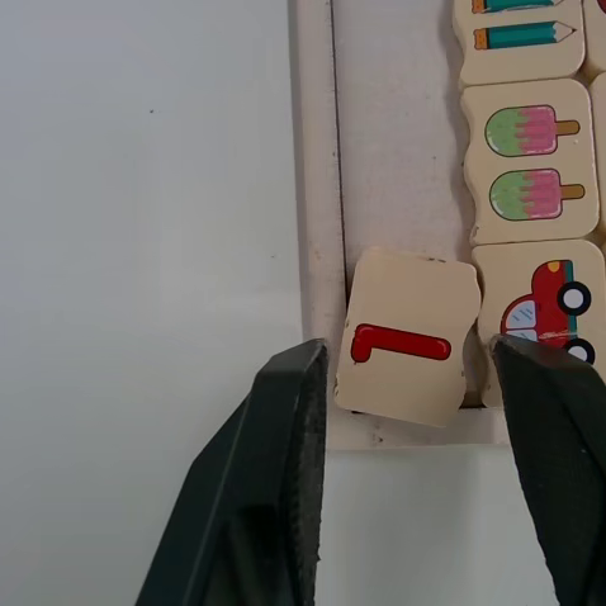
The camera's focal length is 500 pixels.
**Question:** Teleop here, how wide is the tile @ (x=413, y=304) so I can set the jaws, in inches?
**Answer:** Around 1.0 inches, I'd say.

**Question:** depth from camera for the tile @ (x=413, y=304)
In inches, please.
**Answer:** Estimated at 4.3 inches.

